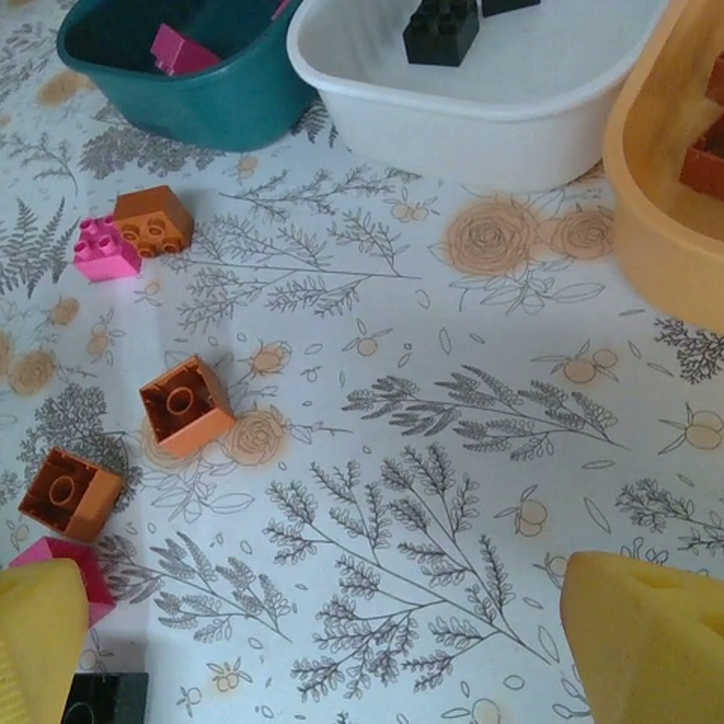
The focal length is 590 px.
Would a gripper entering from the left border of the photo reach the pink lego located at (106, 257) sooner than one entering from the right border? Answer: yes
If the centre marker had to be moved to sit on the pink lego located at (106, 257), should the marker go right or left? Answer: left
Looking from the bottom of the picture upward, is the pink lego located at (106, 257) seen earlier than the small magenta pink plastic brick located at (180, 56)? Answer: yes
